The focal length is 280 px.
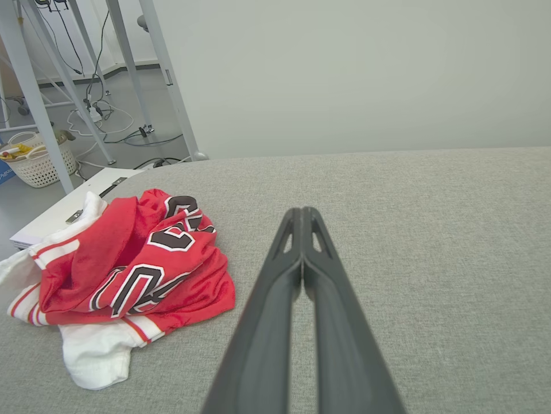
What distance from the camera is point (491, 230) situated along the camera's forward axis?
10.78 inches

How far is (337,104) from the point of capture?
24.51 inches

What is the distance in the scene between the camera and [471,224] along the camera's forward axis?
0.285 meters

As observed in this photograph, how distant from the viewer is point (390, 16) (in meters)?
0.496

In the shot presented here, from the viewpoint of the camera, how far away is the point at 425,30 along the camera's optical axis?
0.499 metres

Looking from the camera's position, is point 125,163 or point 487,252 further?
point 125,163

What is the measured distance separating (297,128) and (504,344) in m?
0.573

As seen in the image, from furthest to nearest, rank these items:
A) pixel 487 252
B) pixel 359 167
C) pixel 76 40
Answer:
pixel 76 40 > pixel 359 167 > pixel 487 252

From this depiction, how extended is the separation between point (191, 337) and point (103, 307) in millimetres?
75

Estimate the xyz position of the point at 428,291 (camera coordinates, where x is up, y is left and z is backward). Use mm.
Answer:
(-73, -132, -235)

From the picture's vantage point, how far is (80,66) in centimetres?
223.3

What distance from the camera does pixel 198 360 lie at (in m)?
0.222

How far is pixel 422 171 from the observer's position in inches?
14.75

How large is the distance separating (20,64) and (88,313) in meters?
0.954

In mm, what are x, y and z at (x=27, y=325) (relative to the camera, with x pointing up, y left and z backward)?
(-113, 236, -272)

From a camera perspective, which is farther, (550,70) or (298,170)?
(550,70)

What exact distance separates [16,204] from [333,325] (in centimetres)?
154.3

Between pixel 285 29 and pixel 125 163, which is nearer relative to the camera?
pixel 285 29

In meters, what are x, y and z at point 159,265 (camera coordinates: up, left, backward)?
(-0.047, 0.092, -0.231)

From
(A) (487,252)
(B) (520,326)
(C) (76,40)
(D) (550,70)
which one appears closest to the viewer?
(B) (520,326)

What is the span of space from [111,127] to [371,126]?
5.353 feet

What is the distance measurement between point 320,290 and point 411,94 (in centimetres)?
63.8

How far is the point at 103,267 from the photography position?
8.96 inches
